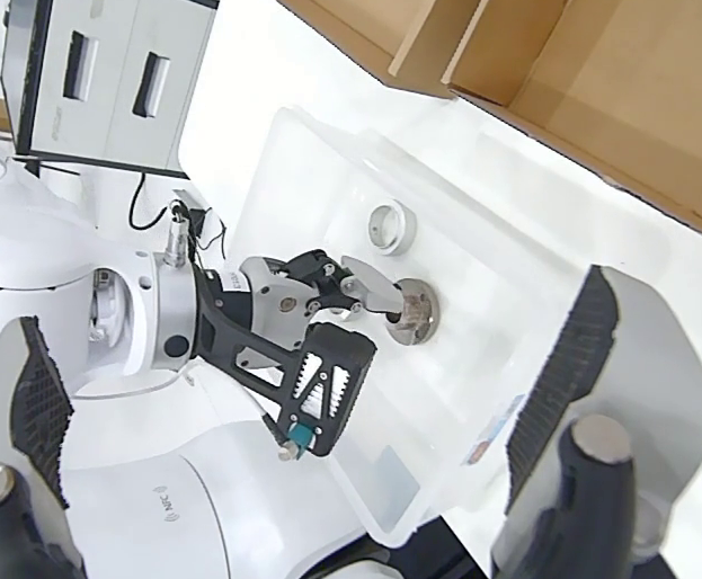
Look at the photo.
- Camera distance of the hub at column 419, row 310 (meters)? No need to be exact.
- 0.44 m
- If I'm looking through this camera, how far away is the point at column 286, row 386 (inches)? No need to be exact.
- 11 in
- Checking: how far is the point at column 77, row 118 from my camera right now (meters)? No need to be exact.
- 0.93 m
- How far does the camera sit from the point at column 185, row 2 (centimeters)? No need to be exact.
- 93 cm
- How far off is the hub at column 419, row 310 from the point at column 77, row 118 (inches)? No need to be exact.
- 32 in
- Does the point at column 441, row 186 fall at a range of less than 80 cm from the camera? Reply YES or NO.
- YES
